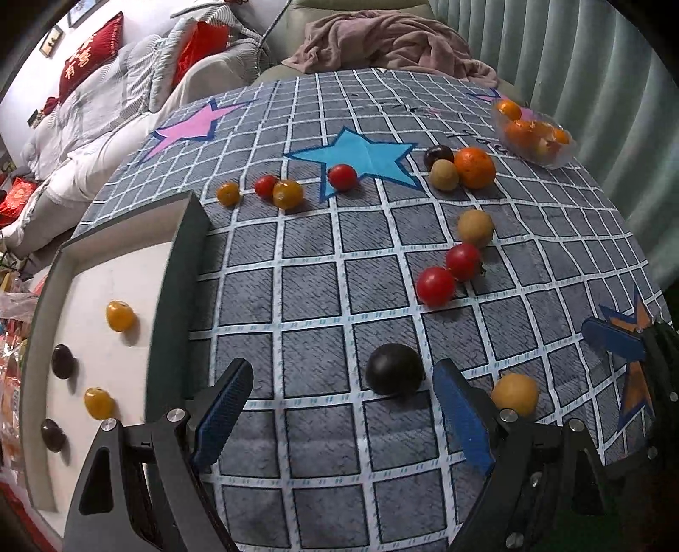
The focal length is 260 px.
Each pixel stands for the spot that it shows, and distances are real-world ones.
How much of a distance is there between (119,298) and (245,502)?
0.575ft

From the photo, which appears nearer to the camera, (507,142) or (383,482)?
(383,482)

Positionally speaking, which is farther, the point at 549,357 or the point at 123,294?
the point at 123,294

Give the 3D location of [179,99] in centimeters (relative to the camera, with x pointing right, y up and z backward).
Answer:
(-55.4, 64.9, -58.2)

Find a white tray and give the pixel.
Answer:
(98, 272)

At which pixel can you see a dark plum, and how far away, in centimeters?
[395, 370], 11.0 centimeters

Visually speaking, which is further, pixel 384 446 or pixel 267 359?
pixel 267 359

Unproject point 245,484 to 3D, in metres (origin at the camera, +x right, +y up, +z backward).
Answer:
(-0.049, -0.098, -0.099)

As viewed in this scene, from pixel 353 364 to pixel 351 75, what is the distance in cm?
53.6

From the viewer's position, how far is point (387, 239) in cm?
17.2

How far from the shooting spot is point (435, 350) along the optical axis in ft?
0.434

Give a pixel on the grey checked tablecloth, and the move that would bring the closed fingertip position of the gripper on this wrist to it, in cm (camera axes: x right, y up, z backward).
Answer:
(314, 263), offset (-1.7, 5.1, -3.4)

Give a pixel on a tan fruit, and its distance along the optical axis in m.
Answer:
(475, 227), 0.151 m

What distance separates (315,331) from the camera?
0.141 m

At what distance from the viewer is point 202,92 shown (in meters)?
0.587

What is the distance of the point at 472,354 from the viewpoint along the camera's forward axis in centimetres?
13.0

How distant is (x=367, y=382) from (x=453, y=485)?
7.3 centimetres

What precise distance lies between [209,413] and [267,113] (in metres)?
0.381

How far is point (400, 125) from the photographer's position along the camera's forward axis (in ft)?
0.853

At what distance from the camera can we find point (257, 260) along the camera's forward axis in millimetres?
166

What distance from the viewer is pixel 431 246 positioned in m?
0.168
